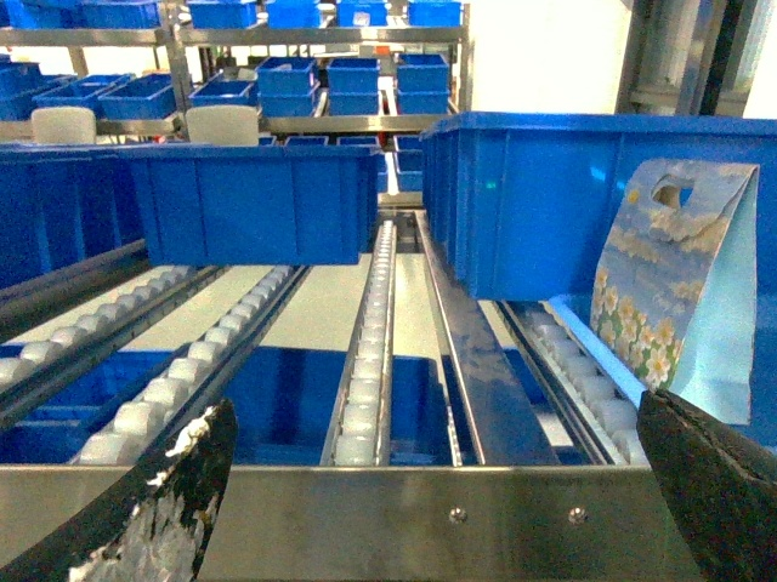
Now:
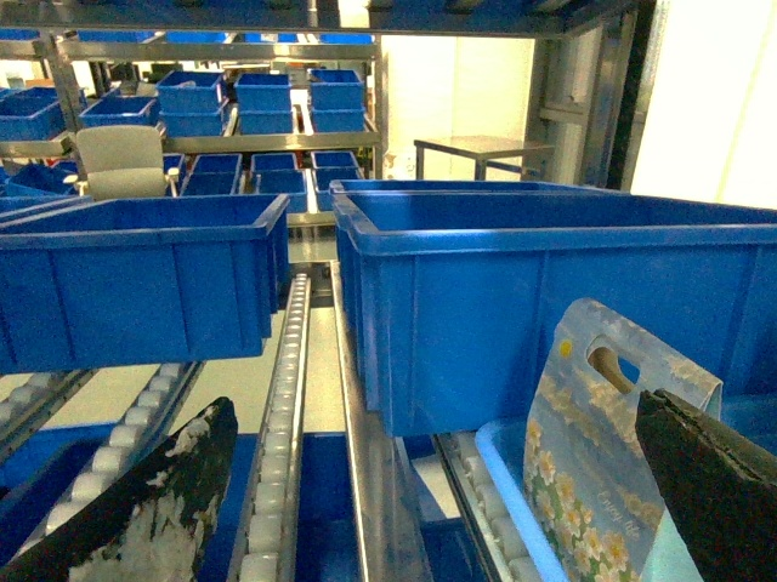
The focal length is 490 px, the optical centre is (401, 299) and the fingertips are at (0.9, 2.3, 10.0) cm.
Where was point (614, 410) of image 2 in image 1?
[671, 223]
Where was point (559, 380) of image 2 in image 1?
[625, 223]
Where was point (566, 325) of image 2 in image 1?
[635, 180]
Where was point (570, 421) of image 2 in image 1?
[633, 254]
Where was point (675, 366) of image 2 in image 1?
[723, 170]
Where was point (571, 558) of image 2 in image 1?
[627, 362]
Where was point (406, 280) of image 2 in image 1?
[497, 155]
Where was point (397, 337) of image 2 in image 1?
[486, 207]
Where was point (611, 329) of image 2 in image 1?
[673, 169]
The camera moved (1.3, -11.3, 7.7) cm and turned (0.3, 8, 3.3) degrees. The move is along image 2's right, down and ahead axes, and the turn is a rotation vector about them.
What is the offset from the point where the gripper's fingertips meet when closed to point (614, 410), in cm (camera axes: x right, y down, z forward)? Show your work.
Match in image 1: (671, 223)
Lens distortion: small
With the camera's turn undone = (671, 223) rotated by (-0.3, -8, -3.3) degrees = (583, 218)
Disparity in y = 218 - 410 = -192 px
Pixels from centre = 218 - 299 = -81 px
Depth = (focal length * move down - pixels from centre * move ahead) / disparity = (490 * (-11.3) - (-81) * 7.7) / (-192) = (-5537 - (-623.7)) / (-192) = -4913.3 / (-192) = 25.6 cm
Right of the camera = (x - centre x) * depth / focal length = (614 - 401) * 25.6 / 490 = 11.1 cm
Down from the camera = (y - centre y) * depth / focal length = (410 - 299) * 25.6 / 490 = 5.8 cm
Offset = (right, down, depth) - fingertips = (11.1, 5.8, 25.6) - (0.9, 2.3, 10.0) = (10.2, 3.5, 15.6) cm
Would closing now pinch that exact spot? no
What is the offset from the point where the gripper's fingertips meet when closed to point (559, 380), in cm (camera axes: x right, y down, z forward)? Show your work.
Match in image 1: (625, 223)
Lens distortion: small
With the camera's turn undone = (625, 223) rotated by (-0.3, -8, -3.3) degrees = (542, 219)
Disparity in y = 219 - 380 = -161 px
Pixels from centre = 219 - 299 = -80 px
Depth = (focal length * move down - pixels from centre * move ahead) / disparity = (490 * (-11.3) - (-80) * 7.7) / (-161) = (-5537 - (-616)) / (-161) = -4921 / (-161) = 30.6 cm
Right of the camera = (x - centre x) * depth / focal length = (559 - 401) * 30.6 / 490 = 9.9 cm
Down from the camera = (y - centre y) * depth / focal length = (380 - 299) * 30.6 / 490 = 5.1 cm
Offset = (right, down, depth) - fingertips = (9.9, 5.1, 30.6) - (0.9, 2.3, 10.0) = (9.0, 2.8, 20.6) cm
Would closing now pinch that exact spot? no
